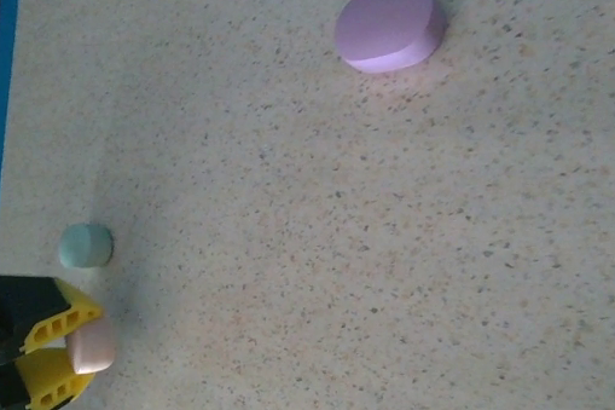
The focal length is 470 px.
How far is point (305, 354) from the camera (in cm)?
30.1
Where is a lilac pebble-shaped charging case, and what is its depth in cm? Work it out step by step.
Location: (390, 28)
Edge pixels: (336, 45), (441, 10)
Size in the image = √((441 - 336)² + (45 - 10)²) = 111 px
Actual size ≈ 5.8 cm
Distance = focal length · actual size / size in the image = 470 · 5.8 / 111 = 24.6 cm
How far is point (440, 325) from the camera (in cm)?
24.9
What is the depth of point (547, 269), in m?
0.220
